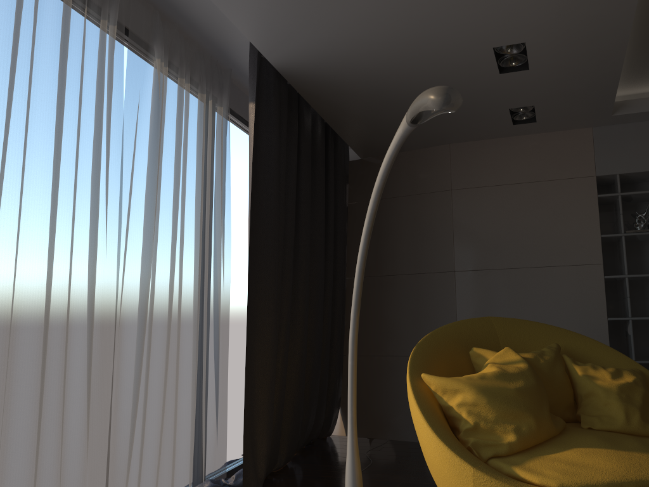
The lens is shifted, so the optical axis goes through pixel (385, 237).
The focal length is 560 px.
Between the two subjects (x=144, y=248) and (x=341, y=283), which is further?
(x=341, y=283)

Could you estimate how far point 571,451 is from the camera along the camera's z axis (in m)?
2.34

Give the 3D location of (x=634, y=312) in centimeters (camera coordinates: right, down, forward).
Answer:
(202, 60, 452)

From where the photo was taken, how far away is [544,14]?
281cm

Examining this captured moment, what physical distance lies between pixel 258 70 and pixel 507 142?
218 centimetres

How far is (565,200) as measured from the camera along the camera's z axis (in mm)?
4457

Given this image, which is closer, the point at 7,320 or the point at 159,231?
the point at 7,320

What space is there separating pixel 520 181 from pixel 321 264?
1757 mm

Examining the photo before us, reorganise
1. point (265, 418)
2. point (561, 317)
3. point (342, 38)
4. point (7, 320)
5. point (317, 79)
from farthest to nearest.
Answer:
point (561, 317), point (317, 79), point (265, 418), point (342, 38), point (7, 320)

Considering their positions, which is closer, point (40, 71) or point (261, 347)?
point (40, 71)

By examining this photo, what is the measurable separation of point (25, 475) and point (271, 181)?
1.99 meters

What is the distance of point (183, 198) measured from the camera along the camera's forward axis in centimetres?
319

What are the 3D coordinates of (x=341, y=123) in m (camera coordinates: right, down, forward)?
(-0.34, -0.88, 4.29)

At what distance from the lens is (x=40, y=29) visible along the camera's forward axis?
7.54 feet

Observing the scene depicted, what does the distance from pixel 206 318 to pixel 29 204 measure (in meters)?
1.42

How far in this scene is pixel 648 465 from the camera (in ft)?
7.37

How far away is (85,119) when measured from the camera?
8.16 ft

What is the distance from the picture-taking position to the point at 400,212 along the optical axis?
495cm

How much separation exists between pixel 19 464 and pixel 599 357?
110 inches

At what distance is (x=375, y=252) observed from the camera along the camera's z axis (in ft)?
16.4

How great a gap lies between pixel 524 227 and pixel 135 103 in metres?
3.00

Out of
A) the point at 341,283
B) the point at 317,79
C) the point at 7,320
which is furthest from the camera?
the point at 341,283

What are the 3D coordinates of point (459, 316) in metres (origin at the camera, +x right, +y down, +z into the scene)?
(0.60, 0.64, 4.58)
